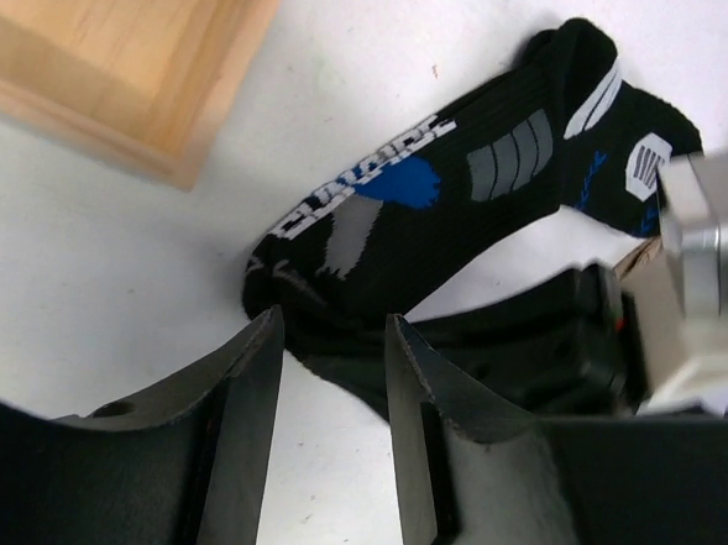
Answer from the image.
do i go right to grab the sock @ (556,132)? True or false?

true

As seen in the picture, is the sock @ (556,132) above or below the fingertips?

above

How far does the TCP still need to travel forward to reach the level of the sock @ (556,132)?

14.2 cm

